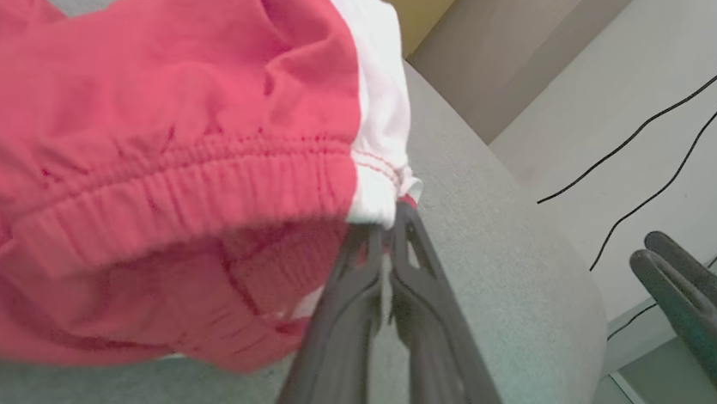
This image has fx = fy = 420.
between point (x=544, y=282) and point (x=510, y=323) which is further from camera
Answer: point (x=544, y=282)
between point (x=454, y=219) and point (x=598, y=233) which is further from camera
Answer: point (x=598, y=233)
between point (x=544, y=101) and point (x=556, y=344) which is further from camera
Answer: point (x=544, y=101)
Report the depth value at point (x=471, y=35). [cm]
Answer: 77.2
